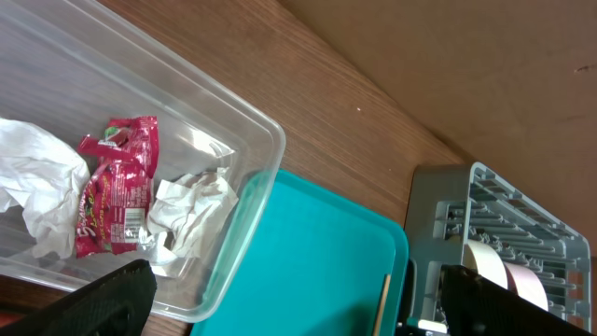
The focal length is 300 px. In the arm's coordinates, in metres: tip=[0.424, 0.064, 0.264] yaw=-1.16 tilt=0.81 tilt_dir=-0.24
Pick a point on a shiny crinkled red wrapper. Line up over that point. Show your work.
Shiny crinkled red wrapper: pixel (118, 187)
Going straight down, the gripper lands at: (165, 234)
Offset right in the image ≈ -0.046 m
Offset up in the image ≈ 0.045 m
Image right, in the arm's axes = (cos(yaw), sin(yaw)) = (cos(-1.16), sin(-1.16)) = (0.399, -0.917)
Image up, in the arm's axes = (-sin(yaw), cos(yaw)) = (0.917, 0.399)
Move = offset right × image right + offset up × image up = -0.046 × (0.399, -0.917) + 0.045 × (0.917, 0.399) = (0.023, 0.060) m
Target = tip + move = (0.424, 0.064) + (0.023, 0.060) = (0.447, 0.124) m
Length of the move = √(0.023² + 0.060²) = 0.064 m
Lined up to begin with (within 0.02 m)? 0.064 ≥ 0.02, so no
